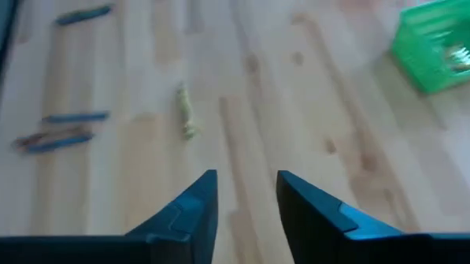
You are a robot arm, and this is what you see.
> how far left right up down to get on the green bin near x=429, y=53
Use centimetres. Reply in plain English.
Shift 23.1 cm right and 4.6 cm up.
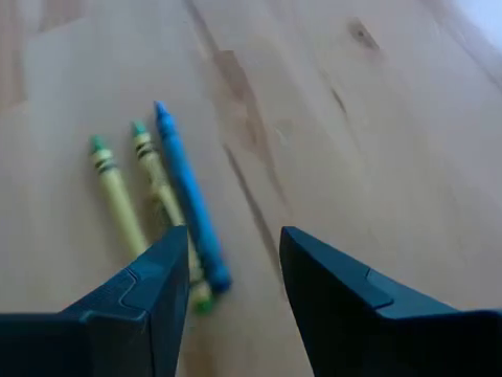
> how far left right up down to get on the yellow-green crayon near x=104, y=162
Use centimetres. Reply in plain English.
Shift 5.9 cm left and 1.1 cm up.
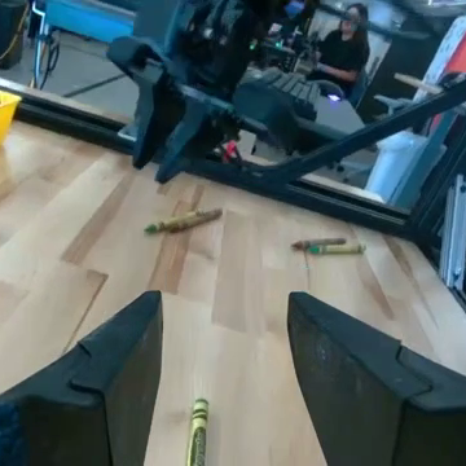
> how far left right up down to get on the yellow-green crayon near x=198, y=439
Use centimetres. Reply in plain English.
Shift 0.5 cm left and 12.3 cm down.
